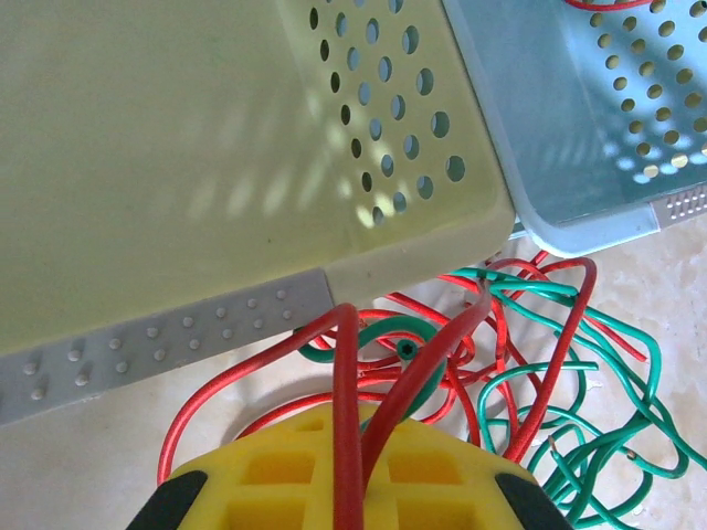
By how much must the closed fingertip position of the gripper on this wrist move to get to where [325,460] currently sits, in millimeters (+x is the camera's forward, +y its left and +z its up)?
(-27, 4, 5)

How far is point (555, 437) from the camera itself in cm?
21.6

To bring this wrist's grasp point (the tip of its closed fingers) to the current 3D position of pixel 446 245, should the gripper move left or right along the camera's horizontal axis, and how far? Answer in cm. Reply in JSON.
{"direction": "right", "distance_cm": 2.5}

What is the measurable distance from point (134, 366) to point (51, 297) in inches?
3.49

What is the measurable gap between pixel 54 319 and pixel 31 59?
3.65 inches

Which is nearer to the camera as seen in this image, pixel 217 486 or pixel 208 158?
pixel 217 486

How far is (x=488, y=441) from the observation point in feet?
0.66

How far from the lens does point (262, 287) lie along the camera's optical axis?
0.09m

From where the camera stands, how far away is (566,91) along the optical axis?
28.0 cm

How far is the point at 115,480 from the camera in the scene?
14.1 centimetres

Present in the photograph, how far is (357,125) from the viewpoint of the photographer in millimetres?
174

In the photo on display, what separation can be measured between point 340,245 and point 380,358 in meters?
0.05

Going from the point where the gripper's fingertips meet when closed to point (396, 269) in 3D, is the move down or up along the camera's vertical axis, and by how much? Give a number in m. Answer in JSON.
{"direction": "up", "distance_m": 0.034}

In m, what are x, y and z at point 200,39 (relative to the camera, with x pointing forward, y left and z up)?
(0.180, 0.061, 0.096)

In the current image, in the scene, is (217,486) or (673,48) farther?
(673,48)

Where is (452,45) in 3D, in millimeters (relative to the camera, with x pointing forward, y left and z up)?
(126, -31, 65)

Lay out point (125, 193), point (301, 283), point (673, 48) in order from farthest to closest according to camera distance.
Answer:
point (673, 48) > point (125, 193) > point (301, 283)

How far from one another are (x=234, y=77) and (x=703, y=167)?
0.853 feet

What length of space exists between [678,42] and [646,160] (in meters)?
0.07

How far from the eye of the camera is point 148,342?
0.08m

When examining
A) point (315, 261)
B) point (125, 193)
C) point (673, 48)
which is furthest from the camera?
point (673, 48)

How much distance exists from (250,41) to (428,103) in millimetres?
96

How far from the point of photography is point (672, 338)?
0.28 meters

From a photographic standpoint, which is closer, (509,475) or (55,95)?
(509,475)

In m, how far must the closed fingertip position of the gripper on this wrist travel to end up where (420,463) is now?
0.02

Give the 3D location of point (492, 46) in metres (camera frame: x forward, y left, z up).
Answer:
(0.257, -0.087, 0.132)

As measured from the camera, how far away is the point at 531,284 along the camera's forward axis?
214 millimetres
